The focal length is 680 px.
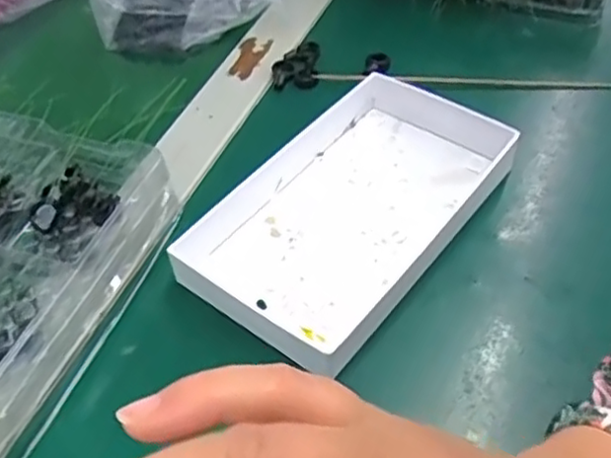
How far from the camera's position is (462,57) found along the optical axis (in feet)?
1.61

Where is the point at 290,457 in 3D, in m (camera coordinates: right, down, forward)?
(-0.003, 0.047, 0.139)

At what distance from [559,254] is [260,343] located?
0.16 metres

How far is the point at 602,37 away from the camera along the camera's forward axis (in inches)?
19.30

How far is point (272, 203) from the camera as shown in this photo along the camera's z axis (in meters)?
0.38

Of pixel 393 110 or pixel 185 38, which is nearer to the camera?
pixel 393 110

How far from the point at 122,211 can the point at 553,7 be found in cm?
34.4

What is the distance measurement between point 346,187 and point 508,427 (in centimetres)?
15.5

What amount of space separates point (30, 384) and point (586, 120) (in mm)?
343

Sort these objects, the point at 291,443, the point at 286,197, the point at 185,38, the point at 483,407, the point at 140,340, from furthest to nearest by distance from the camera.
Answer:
1. the point at 185,38
2. the point at 286,197
3. the point at 140,340
4. the point at 483,407
5. the point at 291,443

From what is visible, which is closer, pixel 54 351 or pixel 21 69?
pixel 54 351

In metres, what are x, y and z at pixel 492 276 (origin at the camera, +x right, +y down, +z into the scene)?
(0.094, 0.024, 0.341)

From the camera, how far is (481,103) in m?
0.42

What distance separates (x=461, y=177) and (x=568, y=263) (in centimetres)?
7.9

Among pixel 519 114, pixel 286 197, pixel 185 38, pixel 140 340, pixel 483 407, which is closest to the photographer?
pixel 483 407

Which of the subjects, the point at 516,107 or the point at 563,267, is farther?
the point at 516,107

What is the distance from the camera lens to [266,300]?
33.2 cm

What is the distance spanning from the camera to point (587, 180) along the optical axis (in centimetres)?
37.5

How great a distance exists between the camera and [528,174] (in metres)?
0.39

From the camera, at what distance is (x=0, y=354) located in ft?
0.99

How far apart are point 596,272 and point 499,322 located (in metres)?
0.06

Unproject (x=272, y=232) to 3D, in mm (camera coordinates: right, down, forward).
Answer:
(-18, 2, 365)

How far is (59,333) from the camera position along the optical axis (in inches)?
12.62
